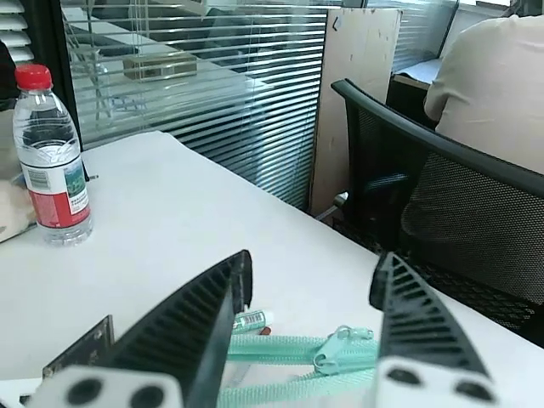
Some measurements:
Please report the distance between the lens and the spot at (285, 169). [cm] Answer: about 136.0 centimetres
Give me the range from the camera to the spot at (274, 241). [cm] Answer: about 54.0 centimetres
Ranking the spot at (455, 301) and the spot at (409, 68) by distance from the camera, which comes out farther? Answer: the spot at (409, 68)
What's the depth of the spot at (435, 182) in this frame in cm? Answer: about 61.2 centimetres
